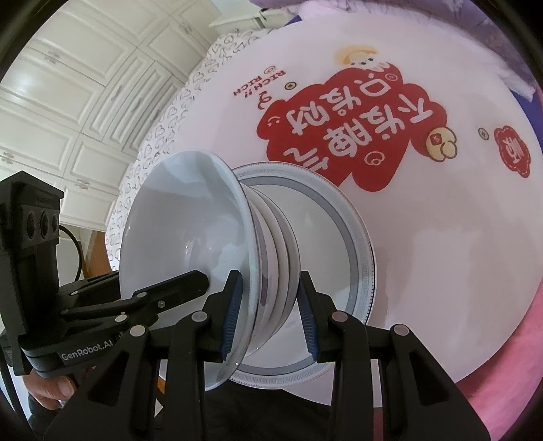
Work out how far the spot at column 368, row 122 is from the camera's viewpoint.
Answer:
0.188 metres
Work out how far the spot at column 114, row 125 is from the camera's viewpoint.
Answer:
1.225 metres
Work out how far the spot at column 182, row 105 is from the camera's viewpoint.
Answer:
1.105 metres
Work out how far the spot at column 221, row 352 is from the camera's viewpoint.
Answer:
0.063 metres
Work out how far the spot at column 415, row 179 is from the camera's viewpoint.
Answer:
0.159 metres
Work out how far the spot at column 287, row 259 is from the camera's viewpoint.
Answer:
0.116 metres
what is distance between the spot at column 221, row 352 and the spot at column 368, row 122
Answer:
0.235 metres
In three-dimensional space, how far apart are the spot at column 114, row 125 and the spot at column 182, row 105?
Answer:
0.705 metres
